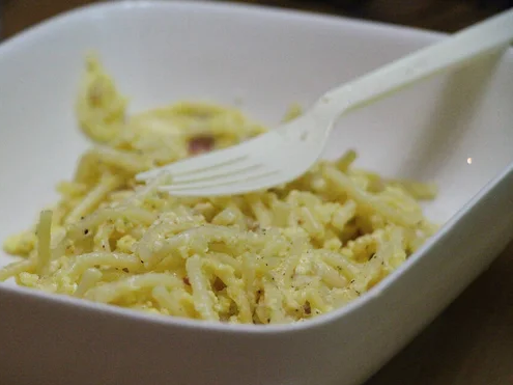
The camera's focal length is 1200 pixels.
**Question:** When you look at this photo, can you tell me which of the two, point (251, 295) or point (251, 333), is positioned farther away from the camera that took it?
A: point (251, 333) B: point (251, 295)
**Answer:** B

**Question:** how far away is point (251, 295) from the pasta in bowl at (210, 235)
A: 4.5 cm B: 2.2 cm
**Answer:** B

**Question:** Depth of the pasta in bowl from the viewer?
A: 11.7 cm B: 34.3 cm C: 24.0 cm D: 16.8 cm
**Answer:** B

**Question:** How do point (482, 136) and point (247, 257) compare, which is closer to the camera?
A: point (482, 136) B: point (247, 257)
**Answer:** B

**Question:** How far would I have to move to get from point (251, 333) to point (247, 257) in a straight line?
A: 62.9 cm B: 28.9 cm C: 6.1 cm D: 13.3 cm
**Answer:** C

